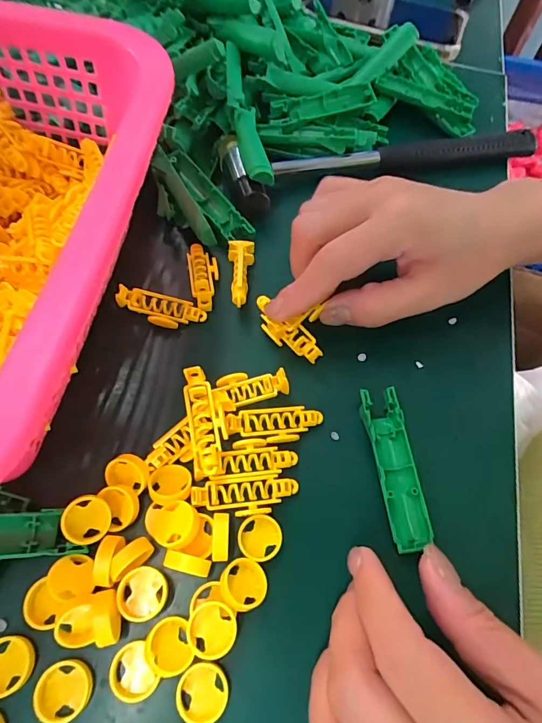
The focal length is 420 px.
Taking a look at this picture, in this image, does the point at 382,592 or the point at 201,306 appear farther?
the point at 201,306

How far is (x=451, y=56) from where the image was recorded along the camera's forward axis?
15.21 inches

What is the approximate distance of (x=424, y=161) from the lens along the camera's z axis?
304 millimetres

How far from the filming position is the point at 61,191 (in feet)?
0.816

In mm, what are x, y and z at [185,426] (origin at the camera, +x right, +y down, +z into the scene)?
(-41, 31, 200)

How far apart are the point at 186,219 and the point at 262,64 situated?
0.144 m

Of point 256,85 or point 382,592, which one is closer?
point 382,592

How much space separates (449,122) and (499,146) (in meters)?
0.043

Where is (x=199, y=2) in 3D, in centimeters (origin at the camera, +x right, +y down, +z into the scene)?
(-5.3, -26.7, 31.3)

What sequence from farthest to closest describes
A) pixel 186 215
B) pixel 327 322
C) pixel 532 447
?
pixel 532 447, pixel 186 215, pixel 327 322

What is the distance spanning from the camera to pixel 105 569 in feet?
0.553

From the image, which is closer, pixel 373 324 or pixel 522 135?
pixel 373 324

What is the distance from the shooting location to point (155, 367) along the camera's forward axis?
230mm

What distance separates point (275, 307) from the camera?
0.712ft

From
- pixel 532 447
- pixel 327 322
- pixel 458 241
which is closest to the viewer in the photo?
pixel 458 241

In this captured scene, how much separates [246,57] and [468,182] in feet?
0.639

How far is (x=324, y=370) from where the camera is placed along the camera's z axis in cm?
23.2

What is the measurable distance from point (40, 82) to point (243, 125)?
0.398 feet

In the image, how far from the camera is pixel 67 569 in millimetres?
174

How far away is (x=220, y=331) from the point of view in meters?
0.244

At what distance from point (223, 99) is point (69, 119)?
0.338 ft

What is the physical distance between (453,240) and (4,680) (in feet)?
0.859

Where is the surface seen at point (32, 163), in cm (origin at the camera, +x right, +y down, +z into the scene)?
(-13.8, -11.5, 24.4)
